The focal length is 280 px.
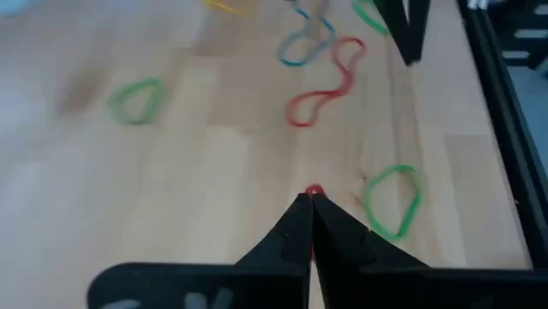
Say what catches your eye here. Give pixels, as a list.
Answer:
- thin red rubber band (314, 190)

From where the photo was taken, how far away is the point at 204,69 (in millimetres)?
327

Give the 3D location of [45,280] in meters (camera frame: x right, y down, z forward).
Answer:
(-0.190, 0.101, 0.226)

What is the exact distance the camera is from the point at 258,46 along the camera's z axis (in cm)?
33.9

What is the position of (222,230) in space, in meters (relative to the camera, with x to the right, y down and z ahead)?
(-0.046, 0.062, 0.235)

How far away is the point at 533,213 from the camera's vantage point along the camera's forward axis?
0.22m

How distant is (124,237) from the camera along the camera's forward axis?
238mm

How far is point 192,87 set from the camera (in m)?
0.31

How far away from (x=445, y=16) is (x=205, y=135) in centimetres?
32.7

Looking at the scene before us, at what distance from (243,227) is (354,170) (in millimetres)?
111

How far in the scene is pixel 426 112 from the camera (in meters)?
0.28

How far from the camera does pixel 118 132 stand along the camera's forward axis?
29.3 cm

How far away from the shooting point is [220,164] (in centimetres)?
26.6

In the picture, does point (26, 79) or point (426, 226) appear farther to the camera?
point (26, 79)

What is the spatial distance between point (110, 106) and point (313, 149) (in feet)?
0.77

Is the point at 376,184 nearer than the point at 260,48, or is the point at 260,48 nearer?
the point at 376,184

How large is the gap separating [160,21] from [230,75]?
153mm

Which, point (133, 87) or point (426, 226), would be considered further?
point (133, 87)
